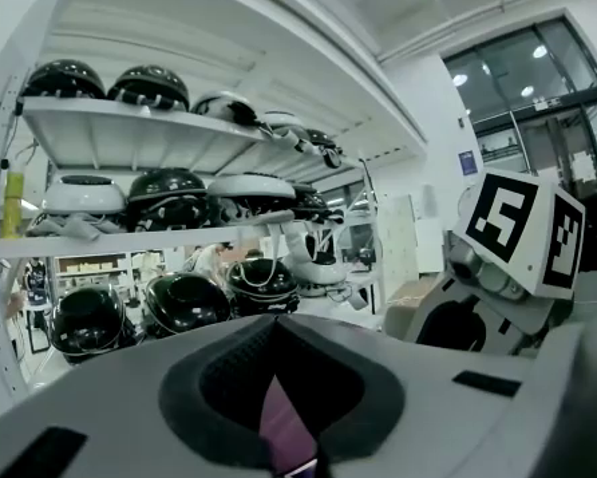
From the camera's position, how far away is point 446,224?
11.748 ft

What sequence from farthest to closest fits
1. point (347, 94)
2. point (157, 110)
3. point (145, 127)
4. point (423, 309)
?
point (347, 94) → point (145, 127) → point (157, 110) → point (423, 309)

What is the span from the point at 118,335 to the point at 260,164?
113.6 cm

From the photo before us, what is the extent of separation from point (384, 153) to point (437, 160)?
1126 mm

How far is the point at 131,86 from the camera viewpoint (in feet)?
1.29

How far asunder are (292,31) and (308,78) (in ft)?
1.67

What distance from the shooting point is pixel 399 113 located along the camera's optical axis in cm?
249.5

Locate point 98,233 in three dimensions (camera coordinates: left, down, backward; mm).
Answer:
(512, 0, -378)

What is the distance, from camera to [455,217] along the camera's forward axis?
136.76 inches

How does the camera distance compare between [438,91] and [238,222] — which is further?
[438,91]

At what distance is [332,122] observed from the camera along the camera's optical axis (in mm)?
2666

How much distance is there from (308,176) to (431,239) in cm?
333.6

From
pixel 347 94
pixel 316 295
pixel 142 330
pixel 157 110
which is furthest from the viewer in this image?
pixel 347 94

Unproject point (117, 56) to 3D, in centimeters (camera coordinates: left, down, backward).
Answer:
(133.0, -135.4, -78.7)

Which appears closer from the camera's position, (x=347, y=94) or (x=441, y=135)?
(x=347, y=94)

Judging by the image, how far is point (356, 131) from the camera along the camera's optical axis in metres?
3.00

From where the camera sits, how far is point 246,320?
10.3 cm

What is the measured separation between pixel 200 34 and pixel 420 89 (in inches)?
178.07

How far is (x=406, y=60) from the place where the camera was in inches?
133.90

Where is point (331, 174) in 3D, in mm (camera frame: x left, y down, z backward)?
(-286, -540, -1664)

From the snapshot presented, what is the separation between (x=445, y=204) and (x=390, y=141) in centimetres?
163.4

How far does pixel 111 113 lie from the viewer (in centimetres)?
38.1

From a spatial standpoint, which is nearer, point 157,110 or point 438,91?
point 157,110
